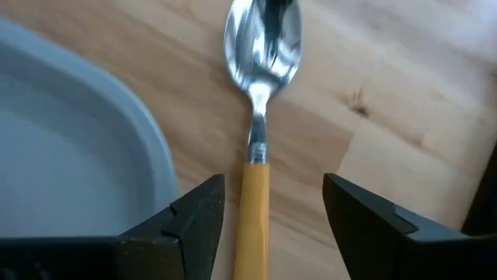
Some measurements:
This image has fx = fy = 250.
gripper lateral delta to the spoon (centimetres; count left as positive) = +0.6
fingertip plane to the spoon (centimetres) = 4.9
